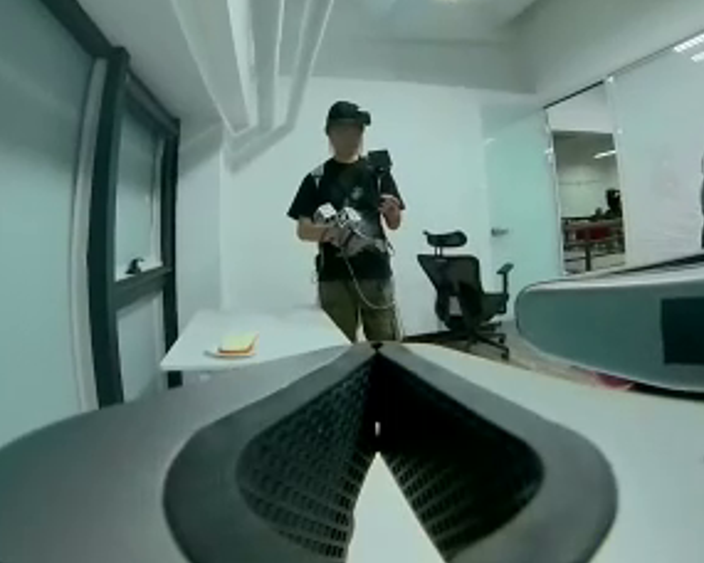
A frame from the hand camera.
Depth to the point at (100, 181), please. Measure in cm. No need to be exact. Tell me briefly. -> Along the camera's viewing axis, the point at (100, 181) is 110 centimeters out.
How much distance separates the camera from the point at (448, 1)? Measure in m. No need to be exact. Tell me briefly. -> The estimated depth of the point at (448, 1) from the camera is 2.99 meters.
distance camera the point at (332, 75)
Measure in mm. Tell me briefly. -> The camera is separated from the point at (332, 75) by 3084 millimeters.
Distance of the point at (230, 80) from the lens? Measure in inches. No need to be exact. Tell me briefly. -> The camera is separated from the point at (230, 80) by 74 inches.
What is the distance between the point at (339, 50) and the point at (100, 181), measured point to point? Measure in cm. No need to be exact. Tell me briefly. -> The distance separating the point at (339, 50) and the point at (100, 181) is roughly 280 centimeters.
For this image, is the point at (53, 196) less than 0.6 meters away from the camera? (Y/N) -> N
